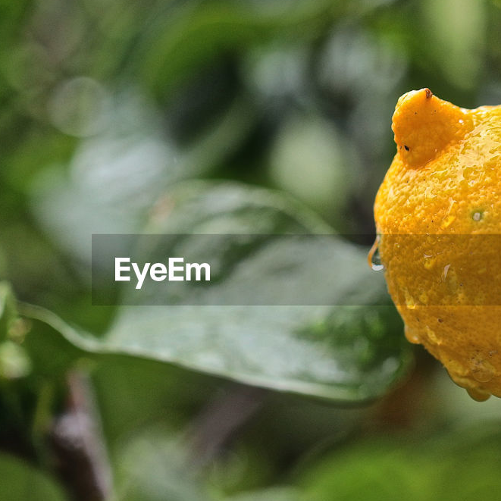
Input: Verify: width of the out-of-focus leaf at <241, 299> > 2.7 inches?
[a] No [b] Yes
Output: a
